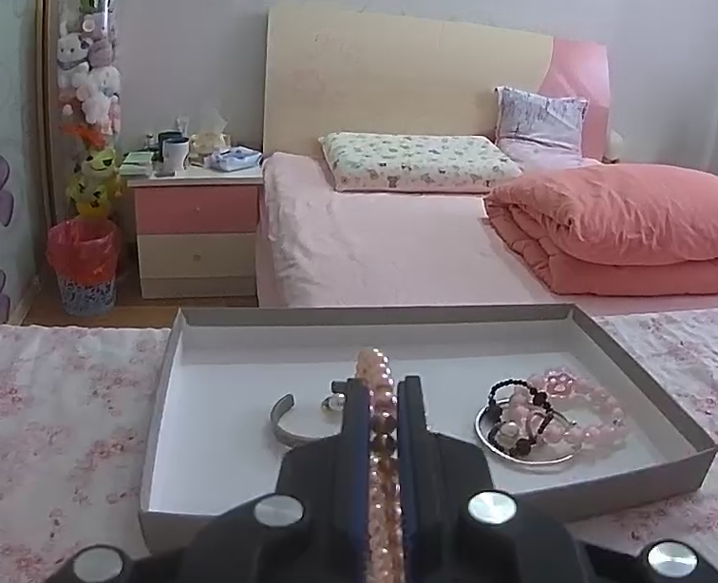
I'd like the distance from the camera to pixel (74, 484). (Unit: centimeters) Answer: Approx. 29.3 centimeters
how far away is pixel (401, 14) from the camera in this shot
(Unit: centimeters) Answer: Approx. 212.0 centimeters
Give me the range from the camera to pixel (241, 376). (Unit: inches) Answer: Approx. 16.0 inches
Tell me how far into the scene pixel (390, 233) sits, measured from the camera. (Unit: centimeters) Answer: Approx. 156.2 centimeters
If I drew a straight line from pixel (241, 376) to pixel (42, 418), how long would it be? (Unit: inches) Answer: Approx. 5.7 inches
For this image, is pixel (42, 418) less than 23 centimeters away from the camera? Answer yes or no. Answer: No
